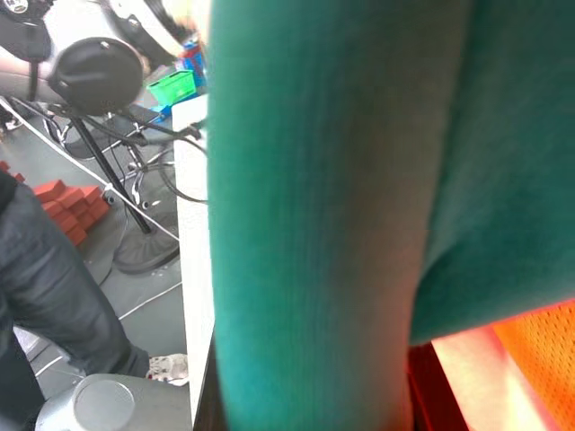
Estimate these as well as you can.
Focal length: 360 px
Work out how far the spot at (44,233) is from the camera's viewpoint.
Somewhere near 67.4 cm.
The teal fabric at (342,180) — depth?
4.9 cm, roughly.
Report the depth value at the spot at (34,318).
Roughly 69.7 cm from the viewpoint.
